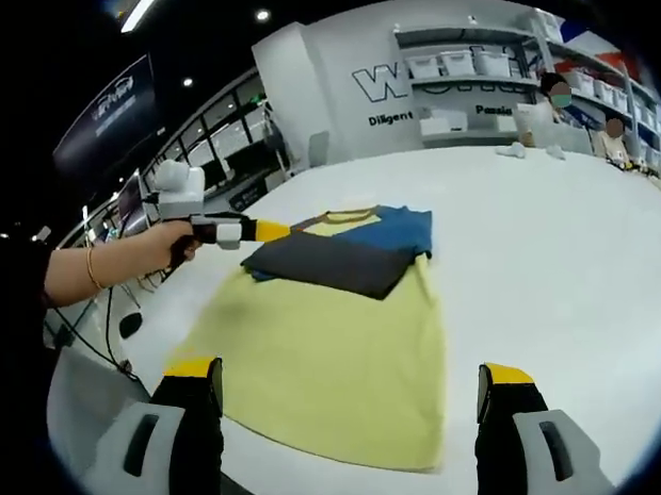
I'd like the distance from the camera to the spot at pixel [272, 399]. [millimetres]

Approximately 174 millimetres

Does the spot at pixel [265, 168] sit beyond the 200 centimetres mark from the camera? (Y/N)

Y

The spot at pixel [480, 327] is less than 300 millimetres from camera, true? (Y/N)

Y

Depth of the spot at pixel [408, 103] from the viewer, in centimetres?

Approximately 208.5 centimetres

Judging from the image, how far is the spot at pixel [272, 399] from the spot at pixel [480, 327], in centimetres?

Approximately 21.2 centimetres

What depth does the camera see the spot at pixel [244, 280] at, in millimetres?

Approximately 382 millimetres

